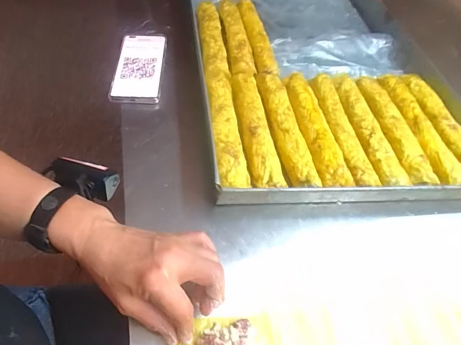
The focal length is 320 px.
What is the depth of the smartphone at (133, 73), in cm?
53.1
